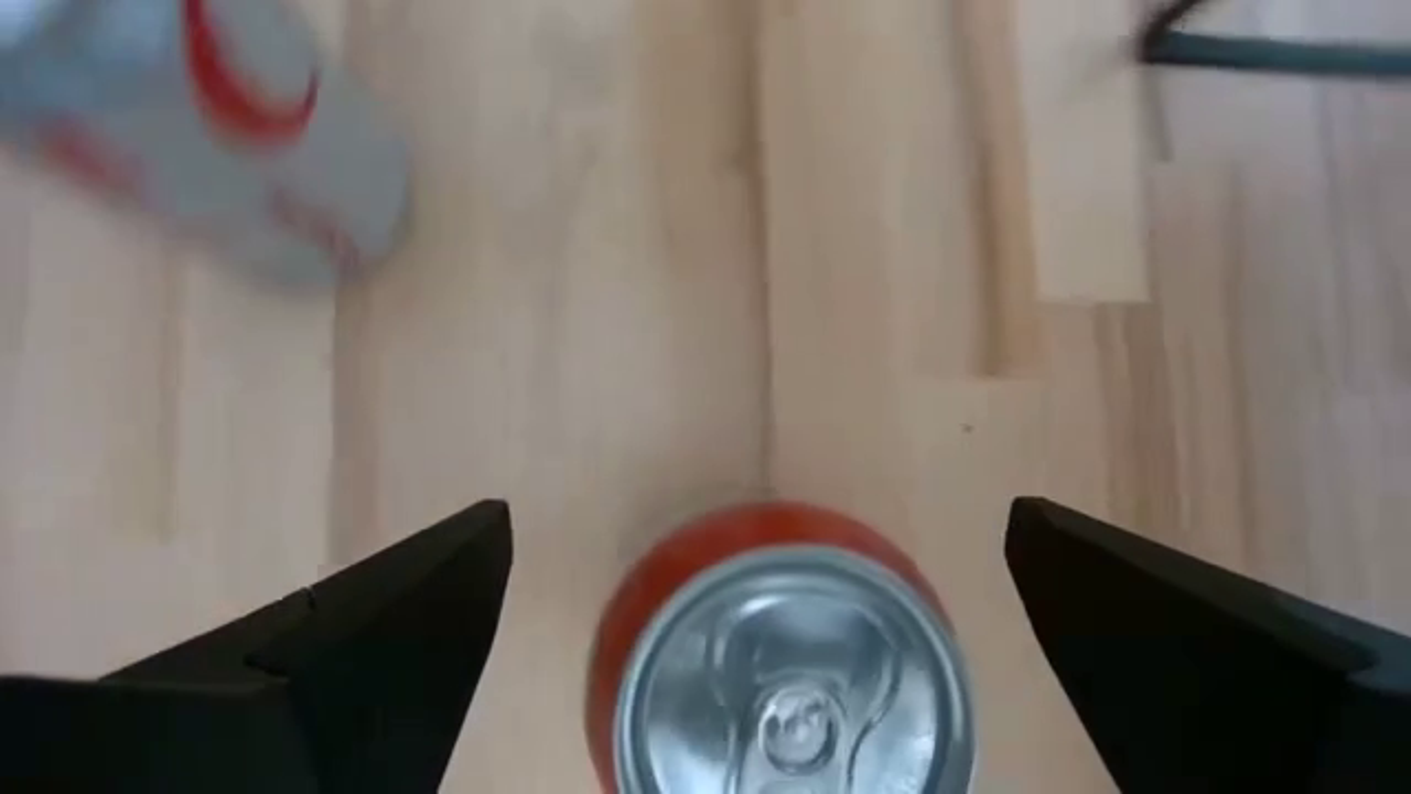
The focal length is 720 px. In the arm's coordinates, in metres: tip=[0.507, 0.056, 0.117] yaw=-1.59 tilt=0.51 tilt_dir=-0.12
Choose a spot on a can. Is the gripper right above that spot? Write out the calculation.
Can: pixel (781, 684)
Spot straight below the gripper: (770, 524)
Offset right in the picture ≈ 0.000 m
Offset up in the picture ≈ -0.023 m
Picture right, in the arm's axes = (cos(yaw), sin(yaw)) = (cos(-1.59), sin(-1.59)) = (-0.019, -1.000)
Picture up, in the arm's axes = (-sin(yaw), cos(yaw)) = (1.000, -0.019)
Move = offset right × picture right + offset up × picture up = 0.000 × (-0.019, -1.000) + (-0.023) × (1.000, -0.019) = (-0.023, 0.000) m
New position = tip + move = (0.507, 0.056) + (-0.023, 0.000) = (0.484, 0.056) m
Distance to move = √((-0.023)² + 0.000²) = 0.023 m
Lined up (within 0.02 m)? 0.023 ≥ 0.02, so no
